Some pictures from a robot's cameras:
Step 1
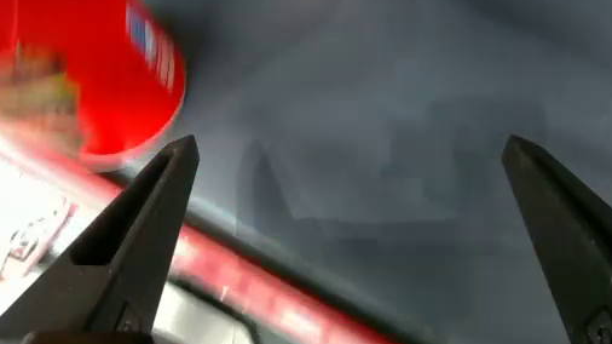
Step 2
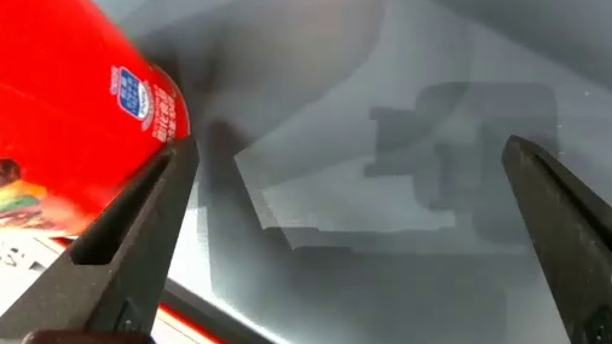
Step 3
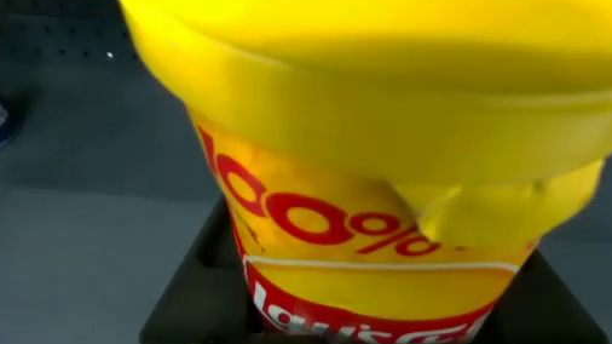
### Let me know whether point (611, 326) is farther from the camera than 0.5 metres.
No

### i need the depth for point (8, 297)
I'd estimate 0.262 metres.

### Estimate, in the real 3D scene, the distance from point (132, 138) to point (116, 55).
Around 0.129 metres, point to point.

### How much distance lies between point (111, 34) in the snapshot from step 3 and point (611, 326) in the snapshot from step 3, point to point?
They're about 0.489 metres apart.

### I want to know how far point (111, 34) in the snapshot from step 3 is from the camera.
Estimated at 0.413 metres.

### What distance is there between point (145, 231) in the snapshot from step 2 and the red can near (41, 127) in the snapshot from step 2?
It's about 0.033 metres.

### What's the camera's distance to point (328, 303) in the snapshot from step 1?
I'd estimate 0.173 metres.

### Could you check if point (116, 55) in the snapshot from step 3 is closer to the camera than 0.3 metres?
No

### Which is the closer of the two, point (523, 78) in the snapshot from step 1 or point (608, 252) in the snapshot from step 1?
Point (608, 252) in the snapshot from step 1, it seems.

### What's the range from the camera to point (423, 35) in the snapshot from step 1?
It's 0.185 metres away.

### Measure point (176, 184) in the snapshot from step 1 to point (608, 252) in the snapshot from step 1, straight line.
approx 0.103 metres

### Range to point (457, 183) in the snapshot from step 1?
I'd estimate 0.171 metres.

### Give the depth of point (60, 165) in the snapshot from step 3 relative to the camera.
I'd estimate 0.334 metres.

